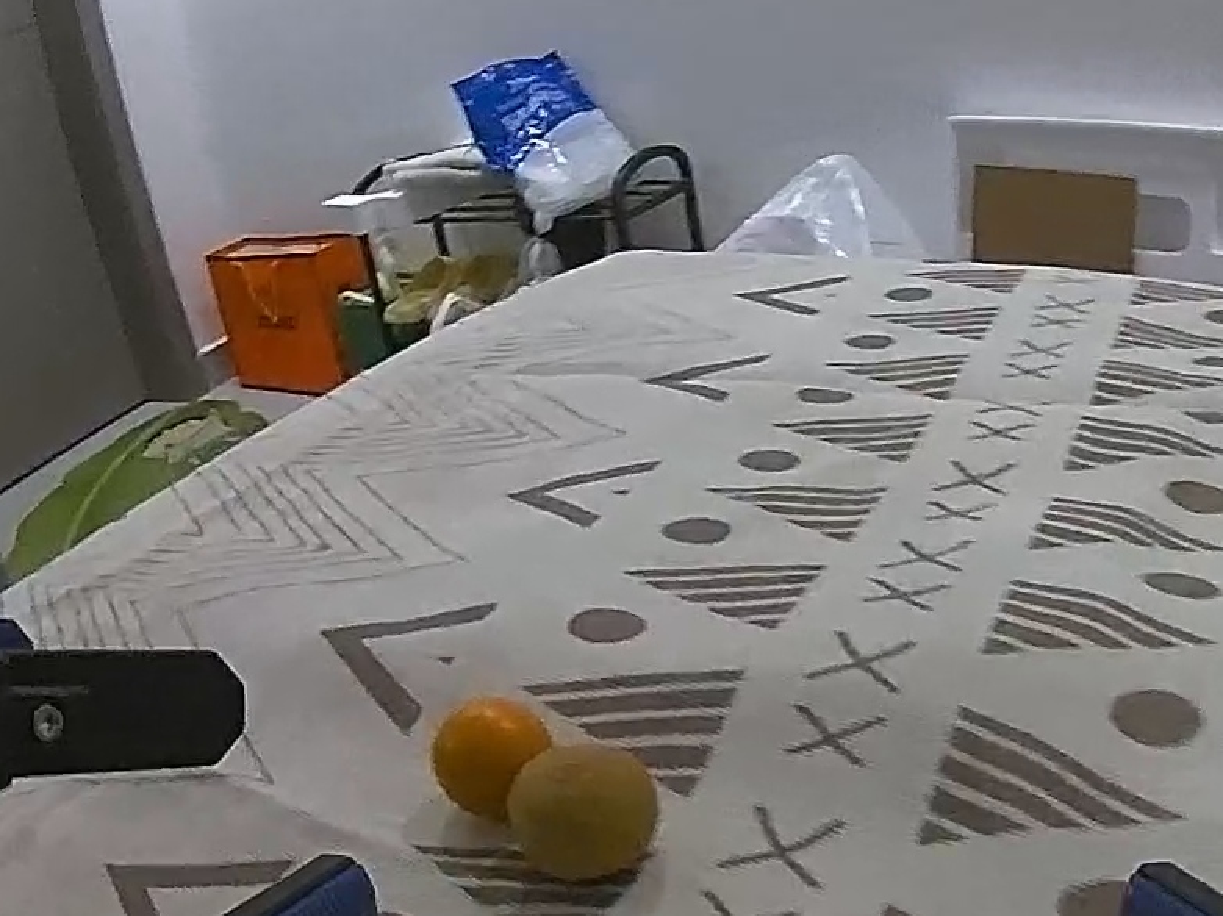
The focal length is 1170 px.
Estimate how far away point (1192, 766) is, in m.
0.216
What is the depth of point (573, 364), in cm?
44.1
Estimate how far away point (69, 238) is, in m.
2.318
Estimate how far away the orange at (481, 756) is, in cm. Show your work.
Real size ≈ 2.5 cm
Edges: (453, 801), (516, 701)
Size in the image = √((516 − 453)² + (801 − 701)²) = 118 px
Depth = focal length × real size / size in the image = 1170 × 2.5 / 118 = 24.8 cm
